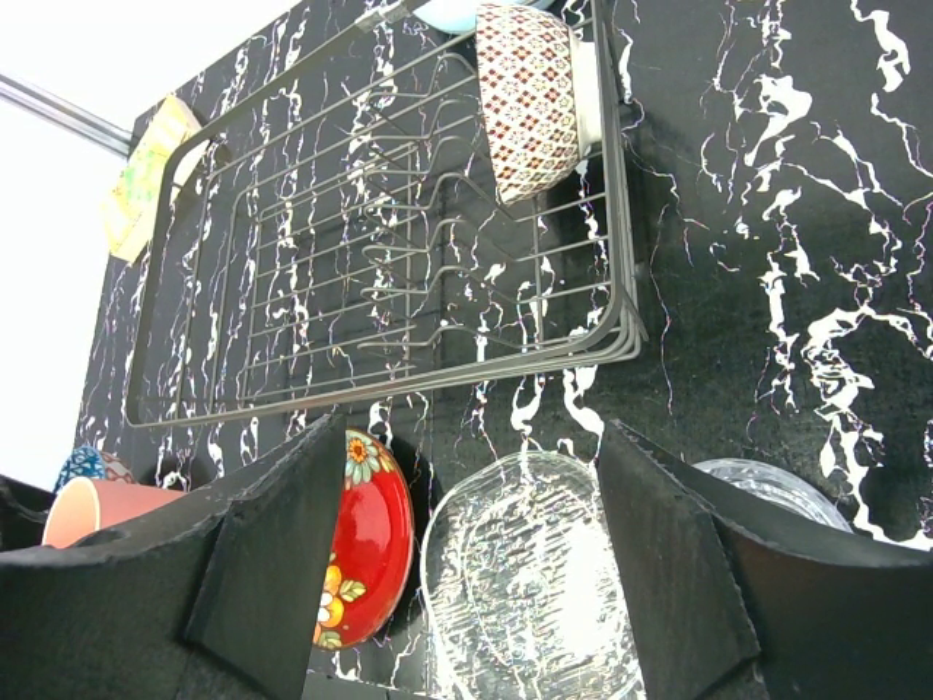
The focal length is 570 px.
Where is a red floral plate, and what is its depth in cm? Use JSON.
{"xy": [373, 538], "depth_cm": 41.6}
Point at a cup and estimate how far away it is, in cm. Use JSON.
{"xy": [102, 511], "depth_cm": 41.3}
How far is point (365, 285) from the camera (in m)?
0.494
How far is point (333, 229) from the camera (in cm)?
53.6
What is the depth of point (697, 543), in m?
0.082
